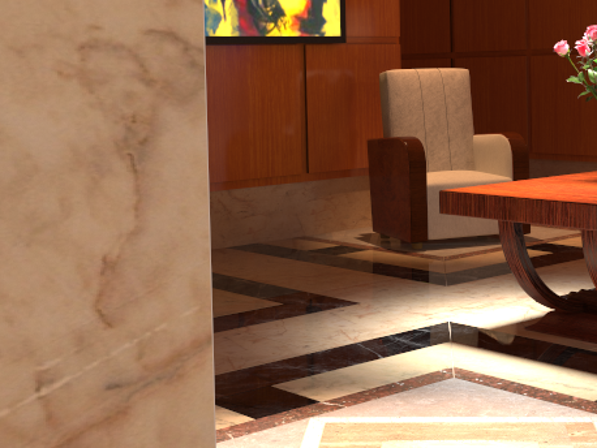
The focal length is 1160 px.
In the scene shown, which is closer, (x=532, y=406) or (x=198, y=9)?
(x=198, y=9)

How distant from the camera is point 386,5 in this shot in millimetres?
7028

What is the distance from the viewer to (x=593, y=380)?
11.7ft

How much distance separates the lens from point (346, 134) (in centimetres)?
691

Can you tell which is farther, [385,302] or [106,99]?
[385,302]

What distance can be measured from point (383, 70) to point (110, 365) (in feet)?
21.5

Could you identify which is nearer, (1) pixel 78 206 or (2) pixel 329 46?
(1) pixel 78 206

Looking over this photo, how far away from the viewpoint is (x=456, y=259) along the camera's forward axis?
19.2ft

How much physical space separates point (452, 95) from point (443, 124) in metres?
0.18

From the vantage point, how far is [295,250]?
6.29 m

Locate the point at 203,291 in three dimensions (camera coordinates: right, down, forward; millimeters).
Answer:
(-51, 36, 635)

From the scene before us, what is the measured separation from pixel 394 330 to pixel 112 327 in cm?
378

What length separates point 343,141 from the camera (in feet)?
22.6

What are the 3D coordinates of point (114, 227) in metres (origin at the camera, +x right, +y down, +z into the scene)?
(-0.09, 0.00, 0.60)

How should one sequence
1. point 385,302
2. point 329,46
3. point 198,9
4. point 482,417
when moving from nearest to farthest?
point 198,9, point 482,417, point 385,302, point 329,46

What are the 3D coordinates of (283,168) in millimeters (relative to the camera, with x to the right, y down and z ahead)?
(-85, -320, 6637)

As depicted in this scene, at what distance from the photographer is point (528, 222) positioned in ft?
12.4

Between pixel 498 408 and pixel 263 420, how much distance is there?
664mm

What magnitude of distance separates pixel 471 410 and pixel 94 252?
2.84m

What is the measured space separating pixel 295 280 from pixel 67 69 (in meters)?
4.85

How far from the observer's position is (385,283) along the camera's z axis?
17.3 feet

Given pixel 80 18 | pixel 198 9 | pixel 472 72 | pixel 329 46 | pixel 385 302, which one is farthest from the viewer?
pixel 472 72

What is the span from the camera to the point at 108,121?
59 cm
